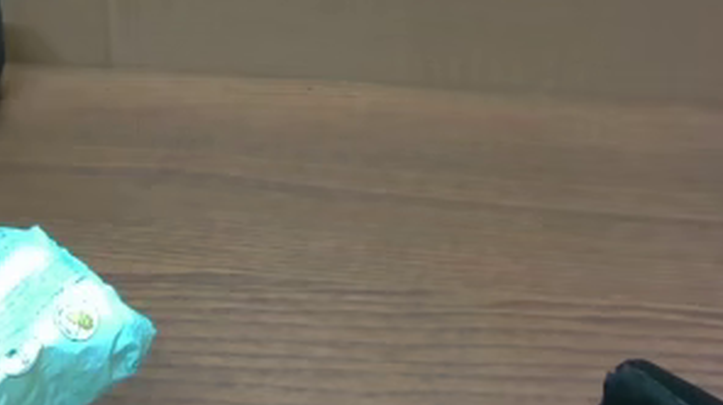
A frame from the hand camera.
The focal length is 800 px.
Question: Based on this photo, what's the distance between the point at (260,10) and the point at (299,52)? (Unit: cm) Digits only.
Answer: 4.5

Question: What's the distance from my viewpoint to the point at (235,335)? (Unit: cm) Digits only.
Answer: 37.2

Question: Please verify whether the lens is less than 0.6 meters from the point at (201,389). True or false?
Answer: true

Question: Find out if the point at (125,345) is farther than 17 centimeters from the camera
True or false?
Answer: true

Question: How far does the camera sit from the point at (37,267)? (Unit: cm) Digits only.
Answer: 22.0

